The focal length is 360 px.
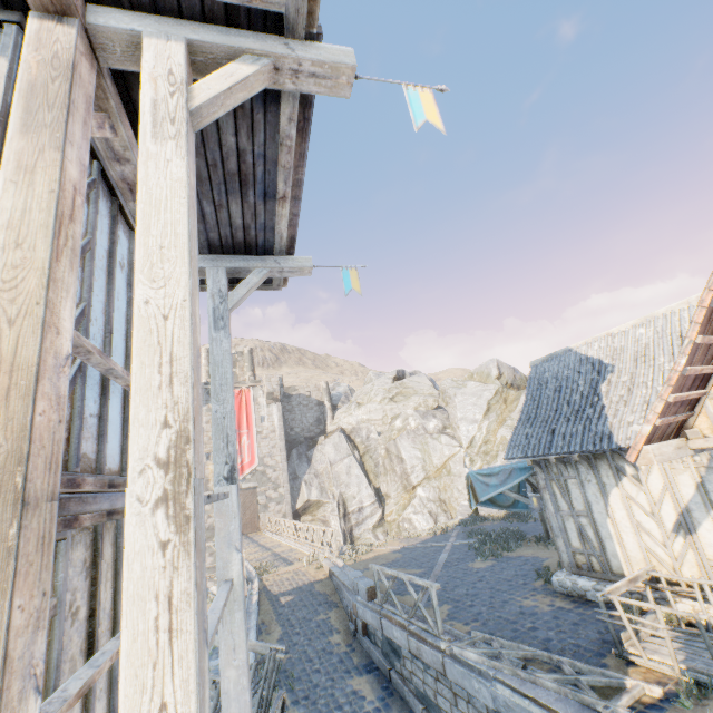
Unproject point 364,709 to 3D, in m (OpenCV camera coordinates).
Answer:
(0.20, 8.30, 8.39)

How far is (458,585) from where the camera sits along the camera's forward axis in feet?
36.1

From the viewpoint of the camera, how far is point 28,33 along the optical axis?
82.2 inches

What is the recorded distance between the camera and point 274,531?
2948 centimetres

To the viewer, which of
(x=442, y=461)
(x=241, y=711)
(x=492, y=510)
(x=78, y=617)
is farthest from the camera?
(x=442, y=461)

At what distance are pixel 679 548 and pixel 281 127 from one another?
10.3 m

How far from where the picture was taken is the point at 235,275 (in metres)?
5.11

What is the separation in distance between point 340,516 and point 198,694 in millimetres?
35289

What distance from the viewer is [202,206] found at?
13.4 ft

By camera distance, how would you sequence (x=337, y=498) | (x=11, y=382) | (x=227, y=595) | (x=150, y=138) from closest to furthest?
(x=11, y=382), (x=150, y=138), (x=227, y=595), (x=337, y=498)

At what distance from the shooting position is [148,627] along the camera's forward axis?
1.32 m

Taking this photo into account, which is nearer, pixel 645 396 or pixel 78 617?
pixel 78 617

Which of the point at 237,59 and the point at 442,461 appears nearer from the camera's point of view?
the point at 237,59

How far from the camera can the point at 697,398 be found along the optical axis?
490cm

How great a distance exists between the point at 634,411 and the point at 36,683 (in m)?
10.2

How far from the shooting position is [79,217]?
2.01 meters

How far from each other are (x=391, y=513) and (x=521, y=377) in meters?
19.3

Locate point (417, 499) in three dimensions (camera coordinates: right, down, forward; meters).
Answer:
(5.32, 12.55, 31.25)

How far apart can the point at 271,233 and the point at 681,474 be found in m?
9.05

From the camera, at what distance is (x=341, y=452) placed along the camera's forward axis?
3781 centimetres

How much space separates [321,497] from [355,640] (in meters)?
24.8

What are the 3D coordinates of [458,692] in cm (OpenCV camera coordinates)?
(199, 657, 697)

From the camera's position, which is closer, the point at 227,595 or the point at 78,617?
the point at 78,617
